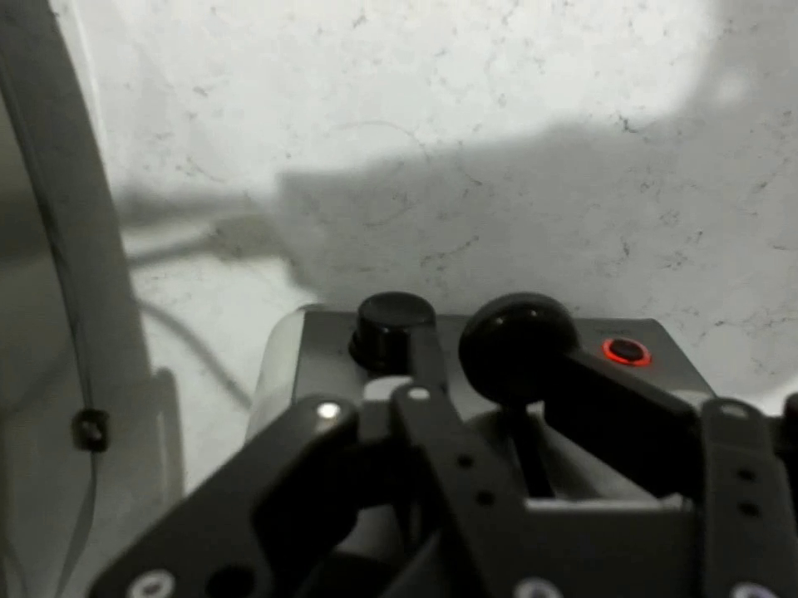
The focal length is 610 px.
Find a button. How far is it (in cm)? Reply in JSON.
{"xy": [628, 351], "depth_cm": 20.3}
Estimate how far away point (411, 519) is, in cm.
11.2
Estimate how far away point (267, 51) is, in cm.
19.9
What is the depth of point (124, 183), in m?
0.219
